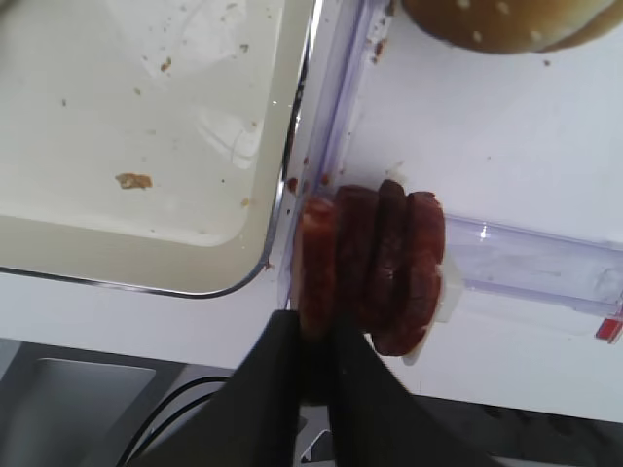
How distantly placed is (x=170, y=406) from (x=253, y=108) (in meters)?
0.281

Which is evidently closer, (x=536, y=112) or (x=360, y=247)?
(x=360, y=247)

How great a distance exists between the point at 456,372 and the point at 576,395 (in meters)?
0.074

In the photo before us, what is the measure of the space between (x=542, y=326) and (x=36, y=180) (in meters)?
0.244

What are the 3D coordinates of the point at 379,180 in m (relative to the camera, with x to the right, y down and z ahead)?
(0.028, -0.016, 0.202)

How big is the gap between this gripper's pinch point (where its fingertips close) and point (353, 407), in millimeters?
41

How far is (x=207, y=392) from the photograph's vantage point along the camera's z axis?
38.9 cm

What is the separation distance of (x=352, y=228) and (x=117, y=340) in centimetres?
14.7

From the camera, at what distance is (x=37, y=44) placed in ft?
0.555

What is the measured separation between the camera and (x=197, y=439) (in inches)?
2.66

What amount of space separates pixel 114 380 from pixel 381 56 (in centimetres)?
40.3

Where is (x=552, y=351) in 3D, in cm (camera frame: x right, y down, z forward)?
(12.6, 7.0, 25.3)

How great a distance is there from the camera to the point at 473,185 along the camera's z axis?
206mm

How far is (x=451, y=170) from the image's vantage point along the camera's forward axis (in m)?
0.202

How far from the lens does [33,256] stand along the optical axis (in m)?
0.188

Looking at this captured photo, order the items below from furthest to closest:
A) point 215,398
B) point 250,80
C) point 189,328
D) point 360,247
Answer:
point 189,328 > point 250,80 > point 360,247 > point 215,398

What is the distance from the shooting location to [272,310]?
0.231 m

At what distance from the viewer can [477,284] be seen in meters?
0.230

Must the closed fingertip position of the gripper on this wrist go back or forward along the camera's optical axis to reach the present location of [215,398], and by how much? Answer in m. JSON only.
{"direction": "back", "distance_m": 0.039}

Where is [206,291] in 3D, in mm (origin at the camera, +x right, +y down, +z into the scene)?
(-44, 30, 193)

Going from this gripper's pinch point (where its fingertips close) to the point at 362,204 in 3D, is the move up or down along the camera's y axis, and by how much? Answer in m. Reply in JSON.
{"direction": "up", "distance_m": 0.038}

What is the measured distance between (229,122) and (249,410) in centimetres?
13.1

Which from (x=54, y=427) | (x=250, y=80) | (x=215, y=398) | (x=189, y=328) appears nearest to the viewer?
(x=215, y=398)

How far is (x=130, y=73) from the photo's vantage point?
0.575 ft

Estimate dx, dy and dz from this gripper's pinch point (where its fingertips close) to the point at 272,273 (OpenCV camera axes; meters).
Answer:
(-0.020, -0.007, 0.102)

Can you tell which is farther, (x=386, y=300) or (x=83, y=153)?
(x=83, y=153)

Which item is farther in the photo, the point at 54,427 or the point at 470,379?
the point at 54,427
